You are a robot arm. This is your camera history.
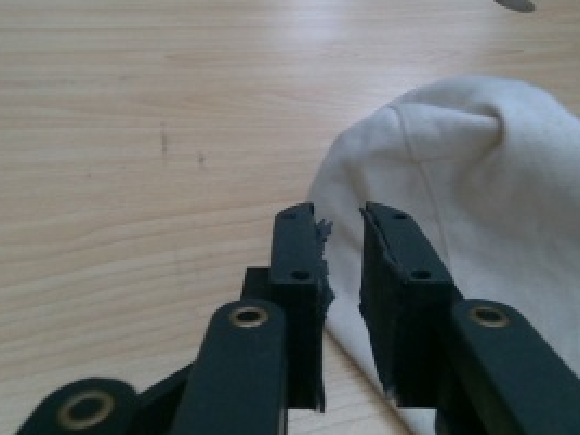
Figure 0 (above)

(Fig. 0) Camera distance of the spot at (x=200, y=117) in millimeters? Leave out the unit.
310
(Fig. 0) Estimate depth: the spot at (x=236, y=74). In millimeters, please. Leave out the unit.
349
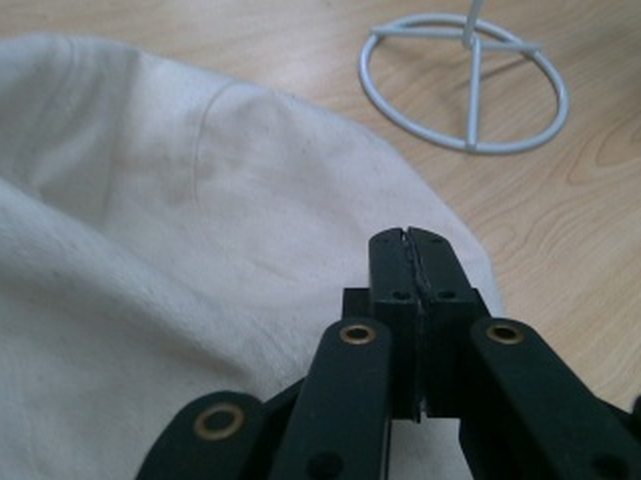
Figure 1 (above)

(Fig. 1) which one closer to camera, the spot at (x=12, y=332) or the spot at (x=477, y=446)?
spot at (x=477, y=446)
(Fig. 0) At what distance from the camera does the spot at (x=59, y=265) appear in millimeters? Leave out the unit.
221
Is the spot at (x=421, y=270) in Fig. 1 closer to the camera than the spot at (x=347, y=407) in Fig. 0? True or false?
true
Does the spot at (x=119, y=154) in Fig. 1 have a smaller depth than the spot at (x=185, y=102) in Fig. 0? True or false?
true
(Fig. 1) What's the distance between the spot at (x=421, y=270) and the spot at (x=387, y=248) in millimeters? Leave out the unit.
17
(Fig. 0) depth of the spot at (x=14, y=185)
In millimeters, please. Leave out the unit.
250
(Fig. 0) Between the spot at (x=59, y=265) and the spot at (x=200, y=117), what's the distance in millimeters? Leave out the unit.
134
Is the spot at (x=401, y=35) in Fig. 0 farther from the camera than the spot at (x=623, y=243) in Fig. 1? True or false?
true
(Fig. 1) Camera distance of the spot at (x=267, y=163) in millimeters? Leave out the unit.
212
